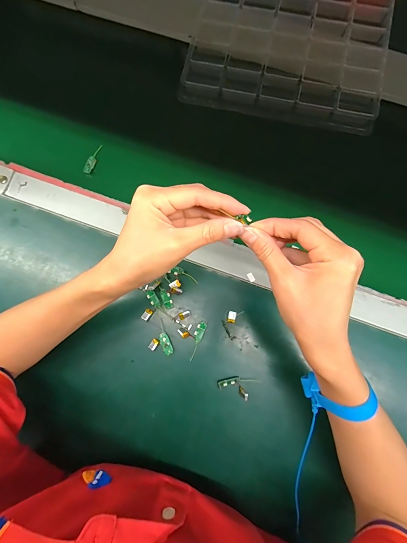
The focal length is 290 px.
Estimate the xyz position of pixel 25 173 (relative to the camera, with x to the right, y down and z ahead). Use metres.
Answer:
(-0.263, -0.145, 0.424)

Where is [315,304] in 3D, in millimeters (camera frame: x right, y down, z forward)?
(83, 25, 212)

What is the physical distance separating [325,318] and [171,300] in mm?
221

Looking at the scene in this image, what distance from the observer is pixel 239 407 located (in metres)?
0.36

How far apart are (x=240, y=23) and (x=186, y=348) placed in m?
0.50

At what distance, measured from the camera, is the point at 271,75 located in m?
0.43

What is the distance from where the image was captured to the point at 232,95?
44.2 cm

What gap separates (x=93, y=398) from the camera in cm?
37.7

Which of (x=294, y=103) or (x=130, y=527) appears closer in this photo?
(x=130, y=527)

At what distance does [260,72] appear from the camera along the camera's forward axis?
43.4 cm

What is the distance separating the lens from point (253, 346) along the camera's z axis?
14.90 inches

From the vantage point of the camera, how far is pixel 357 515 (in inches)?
11.77

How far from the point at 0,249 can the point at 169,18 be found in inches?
18.14

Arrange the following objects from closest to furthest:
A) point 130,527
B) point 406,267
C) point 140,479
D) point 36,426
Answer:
point 130,527 → point 140,479 → point 36,426 → point 406,267

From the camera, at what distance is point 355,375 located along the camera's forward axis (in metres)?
0.23

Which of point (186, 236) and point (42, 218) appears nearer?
point (186, 236)

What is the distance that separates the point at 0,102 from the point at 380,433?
0.73m

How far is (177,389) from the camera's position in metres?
0.37

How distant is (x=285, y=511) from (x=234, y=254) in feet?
1.02

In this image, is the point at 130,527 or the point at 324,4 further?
the point at 324,4

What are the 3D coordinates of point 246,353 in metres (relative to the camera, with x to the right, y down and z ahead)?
(0.057, 0.107, 0.376)

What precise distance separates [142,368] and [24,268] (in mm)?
214

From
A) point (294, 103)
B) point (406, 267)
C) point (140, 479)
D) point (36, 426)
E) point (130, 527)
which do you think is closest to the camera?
point (130, 527)
